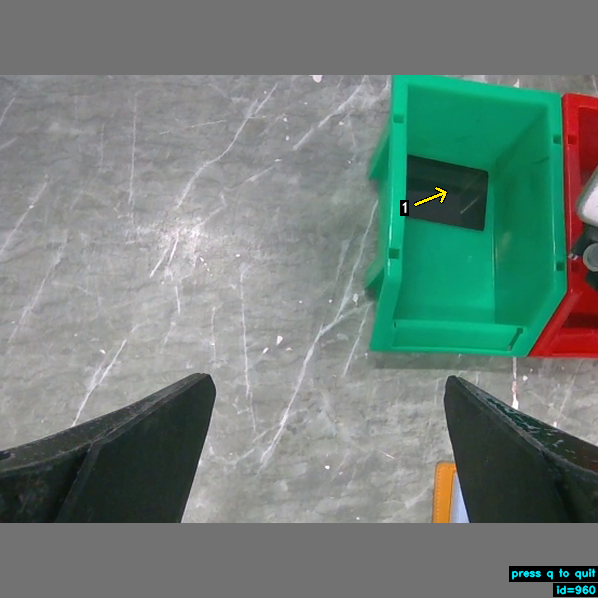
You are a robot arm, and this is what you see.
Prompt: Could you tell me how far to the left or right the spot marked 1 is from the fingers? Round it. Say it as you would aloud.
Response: Right by eight centimetres.

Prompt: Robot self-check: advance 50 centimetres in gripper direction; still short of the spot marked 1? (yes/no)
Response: No.

